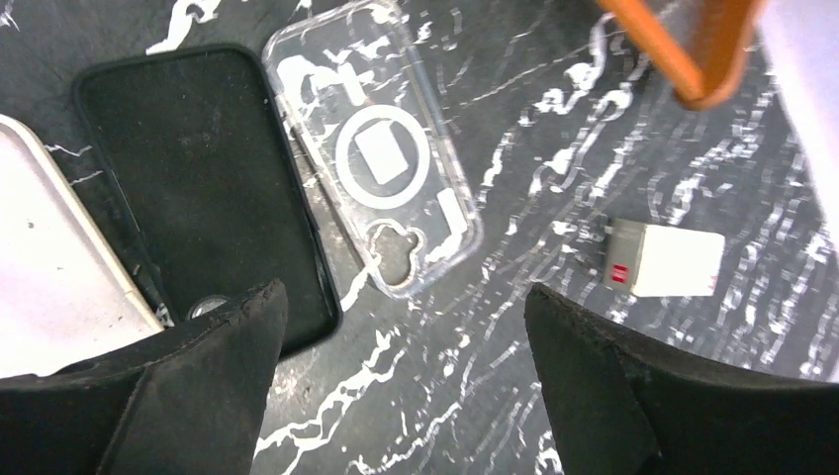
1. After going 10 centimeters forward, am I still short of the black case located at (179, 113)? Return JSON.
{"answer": false}
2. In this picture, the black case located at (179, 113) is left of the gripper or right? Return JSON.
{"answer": "left"}
